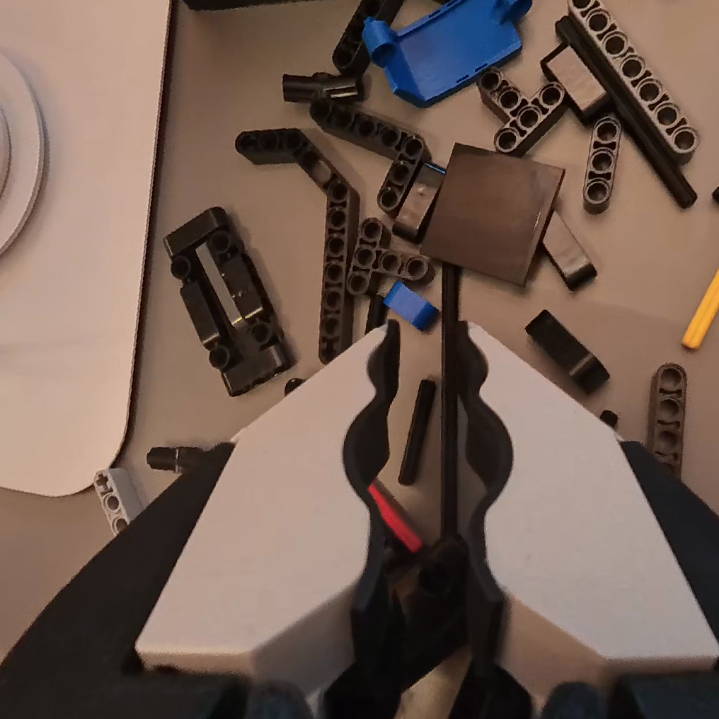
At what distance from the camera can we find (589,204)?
0.15 metres

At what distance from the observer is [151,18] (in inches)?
8.22

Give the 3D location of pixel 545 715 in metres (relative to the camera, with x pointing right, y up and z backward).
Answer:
(0.019, -0.036, -0.053)

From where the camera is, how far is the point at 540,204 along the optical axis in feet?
0.49

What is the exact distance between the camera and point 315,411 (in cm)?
10.3

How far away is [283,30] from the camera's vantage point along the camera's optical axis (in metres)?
0.19

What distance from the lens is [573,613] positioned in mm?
63

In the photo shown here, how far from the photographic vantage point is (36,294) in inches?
8.63

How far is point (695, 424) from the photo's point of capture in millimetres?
139

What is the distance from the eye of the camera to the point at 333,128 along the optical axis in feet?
0.58
